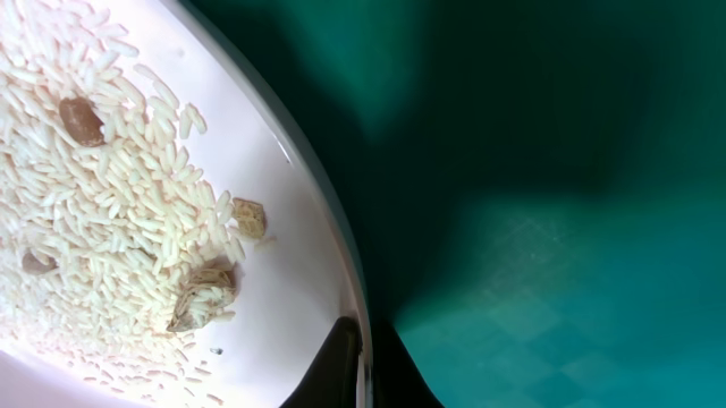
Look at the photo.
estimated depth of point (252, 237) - 88 mm
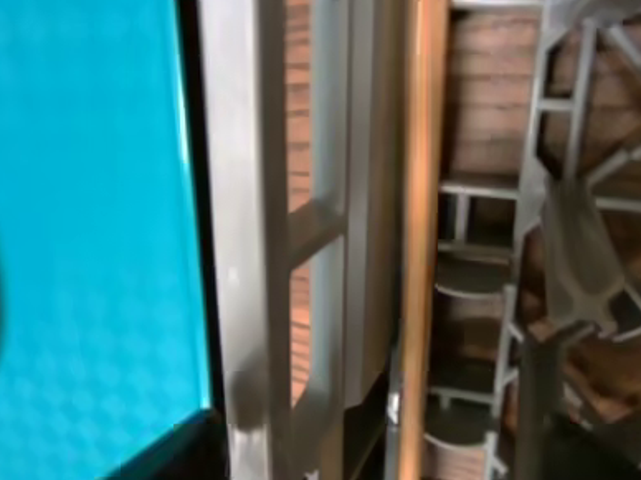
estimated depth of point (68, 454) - 293 mm
